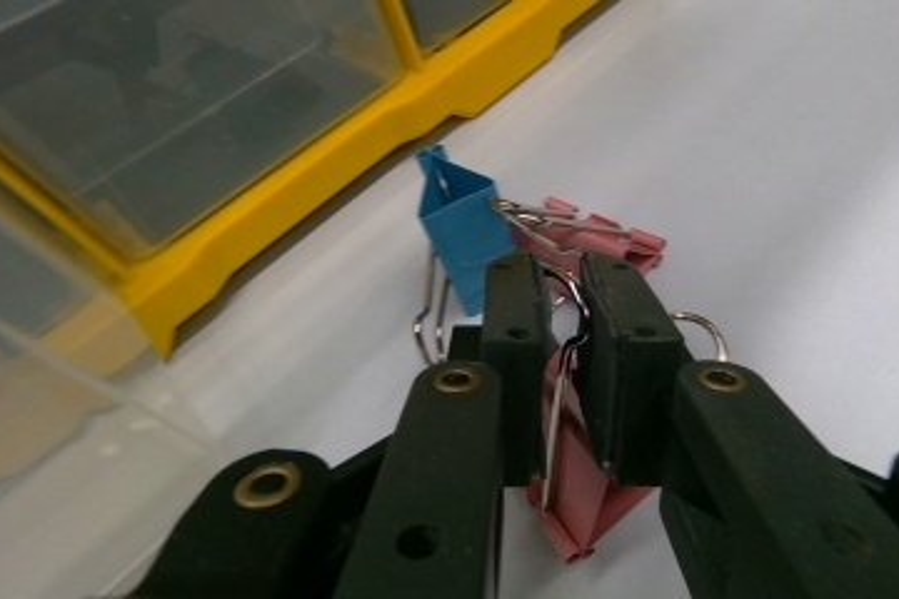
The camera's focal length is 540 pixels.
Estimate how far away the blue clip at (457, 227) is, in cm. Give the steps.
Actual size ≈ 1.5 cm
Endpoints: (433, 240), (493, 210)
Size in pixels = √((493 - 433)² + (240 - 210)²) = 67 px
Distance from the camera = focal length · actual size / size in pixels = 540 · 1.5 / 67 = 12.1 cm
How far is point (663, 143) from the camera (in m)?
0.19
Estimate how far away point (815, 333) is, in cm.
13.4
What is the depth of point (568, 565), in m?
0.11
